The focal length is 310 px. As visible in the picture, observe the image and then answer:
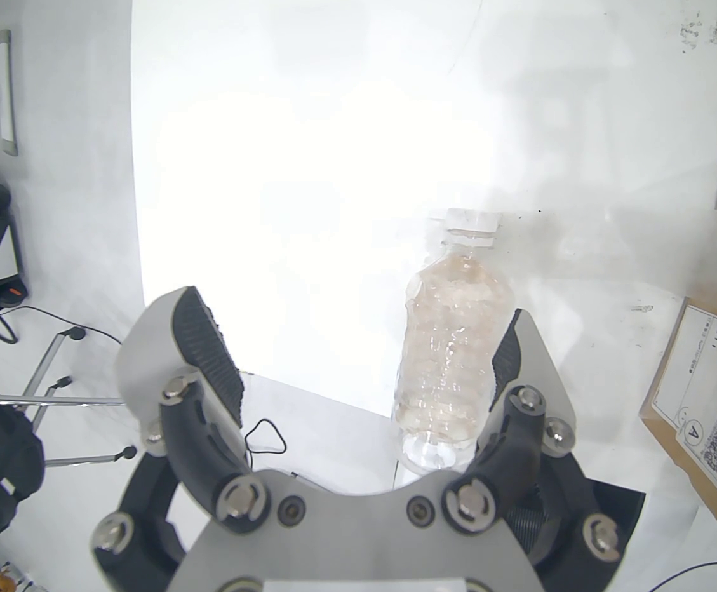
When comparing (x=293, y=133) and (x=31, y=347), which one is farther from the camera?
(x=31, y=347)

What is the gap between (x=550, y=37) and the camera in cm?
16.7

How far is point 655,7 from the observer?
0.145 metres

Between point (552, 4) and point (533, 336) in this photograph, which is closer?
point (533, 336)

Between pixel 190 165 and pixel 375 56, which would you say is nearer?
pixel 375 56

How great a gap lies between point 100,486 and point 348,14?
2.463 m

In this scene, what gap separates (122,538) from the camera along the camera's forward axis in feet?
0.204

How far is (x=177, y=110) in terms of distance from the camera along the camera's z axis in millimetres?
248

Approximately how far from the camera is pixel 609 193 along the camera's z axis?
0.181 meters

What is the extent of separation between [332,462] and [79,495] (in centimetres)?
189.8

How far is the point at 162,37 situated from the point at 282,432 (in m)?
1.193

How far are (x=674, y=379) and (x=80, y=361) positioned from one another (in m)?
2.013

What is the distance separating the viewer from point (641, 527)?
0.531 meters

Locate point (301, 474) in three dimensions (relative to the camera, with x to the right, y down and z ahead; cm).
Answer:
(-22.5, 70.8, 119.1)

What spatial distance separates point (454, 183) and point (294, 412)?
108.7cm

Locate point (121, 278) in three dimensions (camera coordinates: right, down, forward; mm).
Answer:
(-953, -70, 1190)

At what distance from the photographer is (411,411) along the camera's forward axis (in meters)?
0.210

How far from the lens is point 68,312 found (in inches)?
53.29

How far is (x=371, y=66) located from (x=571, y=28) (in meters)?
0.122

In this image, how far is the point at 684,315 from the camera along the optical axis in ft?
0.613

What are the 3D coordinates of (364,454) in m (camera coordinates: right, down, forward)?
(0.021, 0.570, 1.084)

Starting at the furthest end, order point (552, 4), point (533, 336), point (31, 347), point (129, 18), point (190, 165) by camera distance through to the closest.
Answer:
point (31, 347)
point (129, 18)
point (190, 165)
point (552, 4)
point (533, 336)

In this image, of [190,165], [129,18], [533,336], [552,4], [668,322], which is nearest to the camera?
[533,336]
